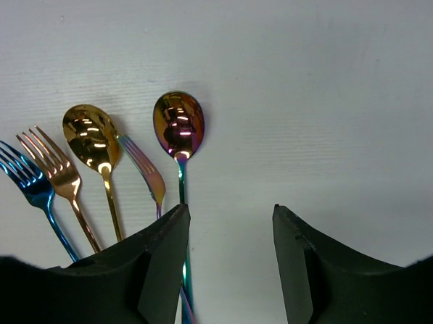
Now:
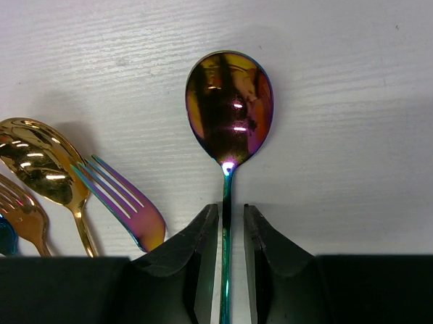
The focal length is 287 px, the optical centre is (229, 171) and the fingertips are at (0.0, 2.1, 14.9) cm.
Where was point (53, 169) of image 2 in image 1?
[100, 140]
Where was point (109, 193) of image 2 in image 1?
[135, 157]
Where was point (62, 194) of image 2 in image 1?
[99, 160]
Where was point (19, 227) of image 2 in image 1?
[57, 186]
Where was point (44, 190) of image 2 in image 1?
[90, 154]
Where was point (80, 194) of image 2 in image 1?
[112, 161]
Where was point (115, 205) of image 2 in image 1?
[139, 165]
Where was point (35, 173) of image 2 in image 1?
[88, 141]
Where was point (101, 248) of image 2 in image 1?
[118, 205]
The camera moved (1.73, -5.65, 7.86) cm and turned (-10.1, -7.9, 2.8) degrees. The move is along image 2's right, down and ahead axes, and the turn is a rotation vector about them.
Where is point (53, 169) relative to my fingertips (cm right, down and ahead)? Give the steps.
In image 1: (100, 140)
Lens distortion: small
Without the rotation = (100, 140) rotated by (10.1, 7.9, -2.8) degrees = (139, 96)
Disparity in x = 139 - 53 = 86 px
Pixels from centre = 139 - 229 = -90 px
Depth = (focal length × move right - pixels from centre × move ahead) / disparity = (287 × 1.73 - (-90) × 7.86) / 86 = (496.51 - (-707.4)) / 86 = 1203.91 / 86 = 14.0 cm
Right of the camera = (x - centre x) × depth / focal length = (53 - 229) × 14.0 / 287 = -8.6 cm
Down from the camera = (y - centre y) × depth / focal length = (169 - 171) × 14.0 / 287 = -0.1 cm
From the fingertips = (right, down, depth) - fingertips = (-8.6, -0.1, 14.0) - (0.0, 2.1, 14.9) = (-8.6, -2.2, -0.9) cm
Would closing now pinch that exact spot? no
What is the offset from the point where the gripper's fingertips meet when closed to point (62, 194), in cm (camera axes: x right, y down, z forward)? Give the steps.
In image 1: (99, 160)
Lens distortion: small
Without the rotation = (99, 160) rotated by (10.1, 7.9, -2.8) degrees = (141, 116)
Disparity in x = 141 - 62 = 79 px
Pixels from centre = 141 - 229 = -88 px
Depth = (focal length × move right - pixels from centre × move ahead) / disparity = (287 × 1.73 - (-88) × 7.86) / 79 = (496.51 - (-691.68)) / 79 = 1188.19 / 79 = 15.0 cm
Right of the camera = (x - centre x) × depth / focal length = (62 - 229) × 15.0 / 287 = -8.7 cm
Down from the camera = (y - centre y) × depth / focal length = (194 - 171) × 15.0 / 287 = 1.2 cm
From the fingertips = (right, down, depth) - fingertips = (-8.7, 1.2, 15.0) - (0.0, 2.1, 14.9) = (-8.7, -0.9, 0.1) cm
Would closing now pinch that exact spot? no
